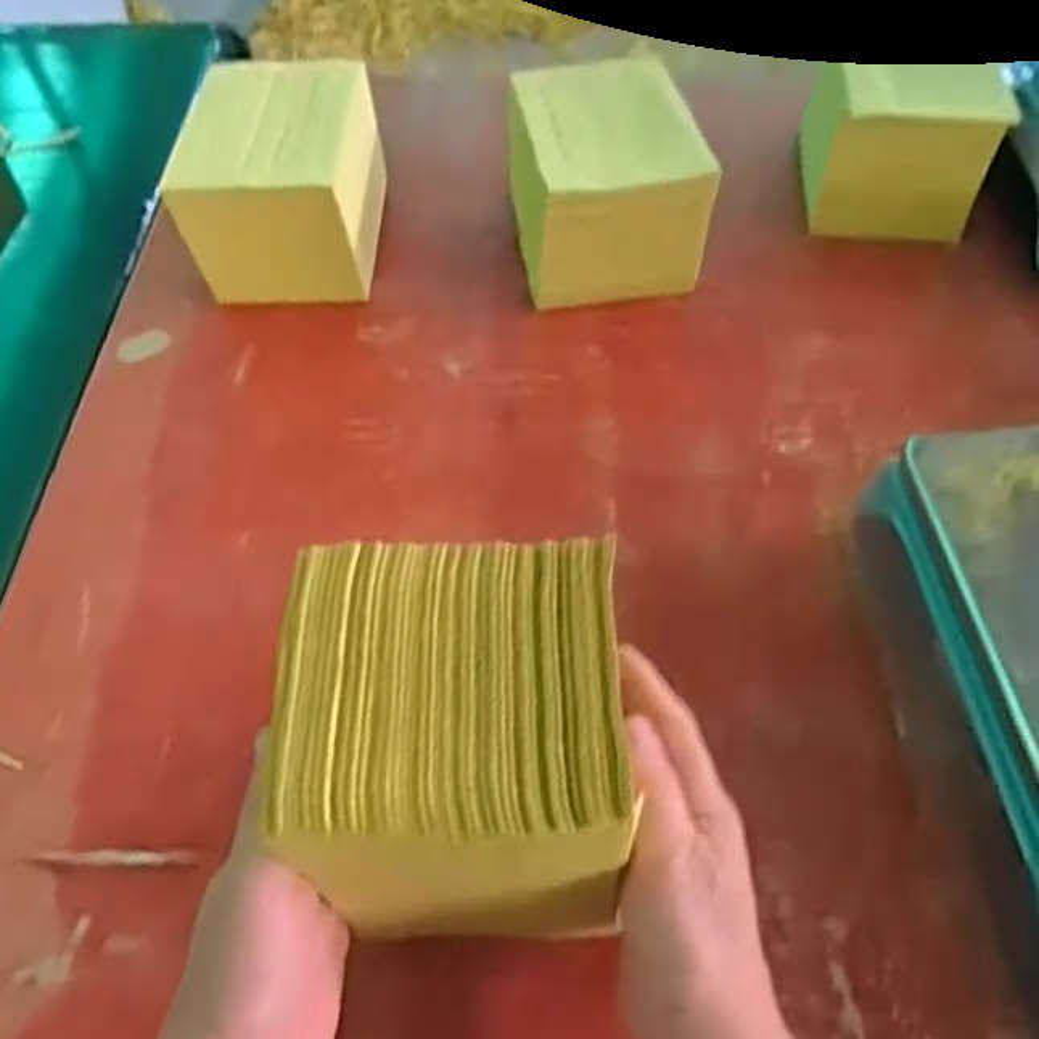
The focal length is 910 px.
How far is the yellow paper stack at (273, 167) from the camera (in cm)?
69.9
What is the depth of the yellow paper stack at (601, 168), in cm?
68.4
